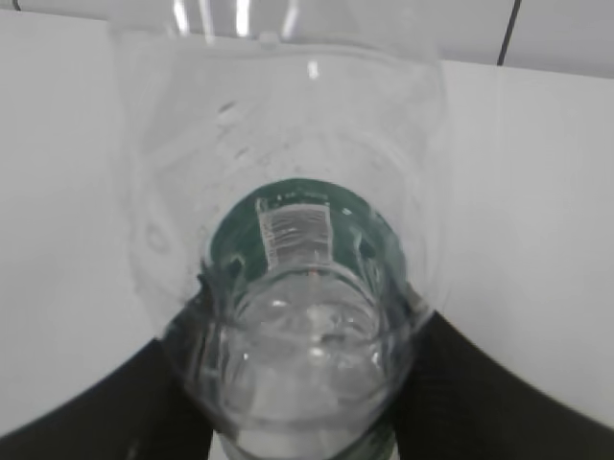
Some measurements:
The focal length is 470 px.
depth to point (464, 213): 24.7 cm
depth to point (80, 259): 23.6 cm
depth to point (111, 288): 22.3 cm
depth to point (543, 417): 6.5 cm
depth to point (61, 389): 19.0 cm
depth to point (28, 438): 6.1 cm
